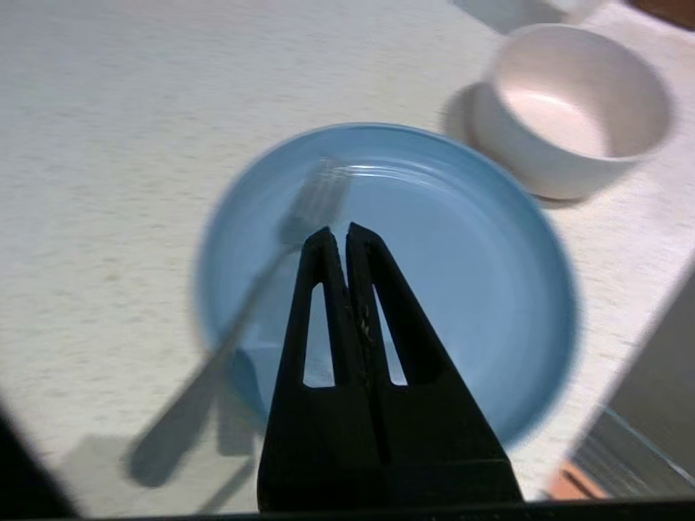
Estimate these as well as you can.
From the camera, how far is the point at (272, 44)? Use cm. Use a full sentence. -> The camera's distance to the point at (272, 44) comes out to 33.2 cm.
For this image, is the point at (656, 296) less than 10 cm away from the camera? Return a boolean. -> false
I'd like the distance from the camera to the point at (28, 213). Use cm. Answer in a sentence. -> The point at (28, 213) appears at a camera distance of 24.4 cm.
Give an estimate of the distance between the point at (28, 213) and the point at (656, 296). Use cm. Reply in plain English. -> Straight-line distance, the point at (28, 213) to the point at (656, 296): 36.0 cm.
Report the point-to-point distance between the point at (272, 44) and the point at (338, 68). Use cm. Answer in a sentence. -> The vector from the point at (272, 44) to the point at (338, 68) has a length of 5.1 cm.
